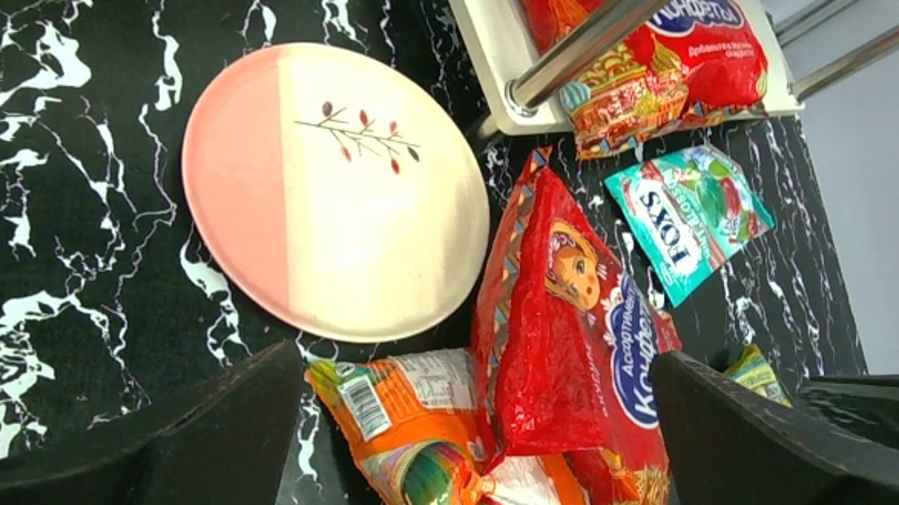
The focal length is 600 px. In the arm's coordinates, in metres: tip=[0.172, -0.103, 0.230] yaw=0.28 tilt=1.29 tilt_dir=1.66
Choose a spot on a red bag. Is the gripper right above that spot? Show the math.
Red bag: pixel (689, 68)
Going straight down, the gripper lands at: (251, 437)
Error right in the picture ≈ 0.238 m
Error up in the picture ≈ 0.270 m
Picture right, in the arm's axes = (cos(yaw), sin(yaw)) = (cos(0.28), sin(0.28)) = (0.961, 0.276)
Picture up, in the arm's axes = (-sin(yaw), cos(yaw)) = (-0.276, 0.961)
Move = error right × picture right + error up × picture up = 0.238 × (0.961, 0.276) + 0.270 × (-0.276, 0.961) = (0.154, 0.325) m
Goal = tip + move = (0.172, -0.103) + (0.154, 0.325) = (0.326, 0.222) m
Distance to move = √(0.154² + 0.325²) = 0.360 m
Lined up (within 0.02 m)? 0.360 ≥ 0.02, so no
